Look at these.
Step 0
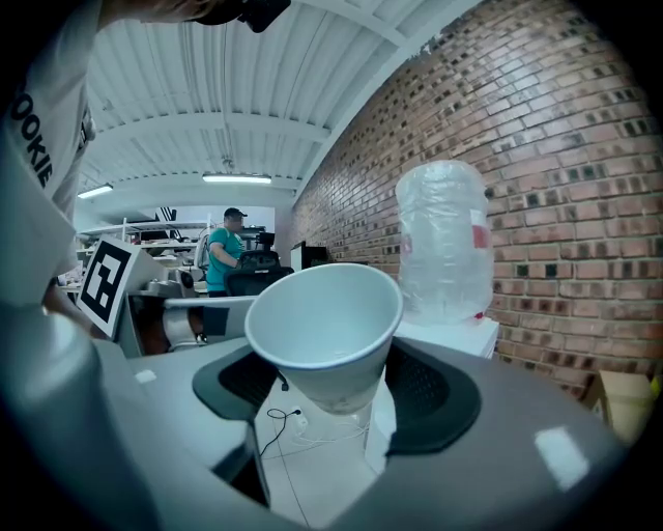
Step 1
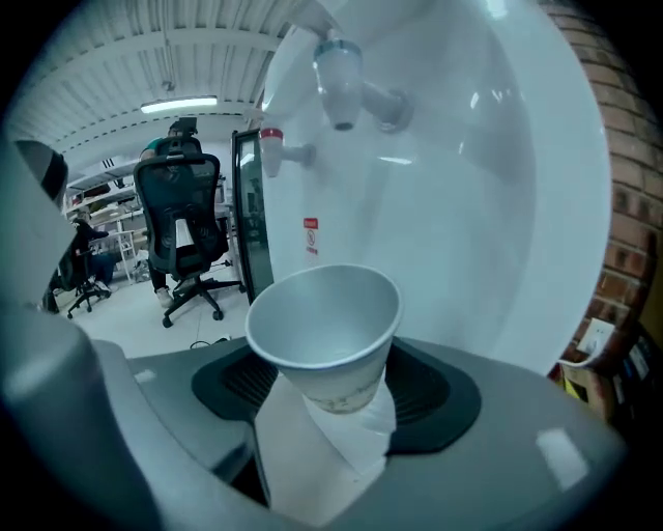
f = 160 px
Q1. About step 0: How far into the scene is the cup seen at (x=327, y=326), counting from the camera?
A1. 9.6 centimetres

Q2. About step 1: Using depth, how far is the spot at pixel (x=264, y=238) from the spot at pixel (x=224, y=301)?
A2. 69.7 centimetres

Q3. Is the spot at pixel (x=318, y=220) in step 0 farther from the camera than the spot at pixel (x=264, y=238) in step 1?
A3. Yep

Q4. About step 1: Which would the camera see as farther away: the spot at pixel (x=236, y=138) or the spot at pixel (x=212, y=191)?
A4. The spot at pixel (x=212, y=191)

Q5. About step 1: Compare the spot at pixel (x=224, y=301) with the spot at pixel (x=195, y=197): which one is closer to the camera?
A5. The spot at pixel (x=195, y=197)

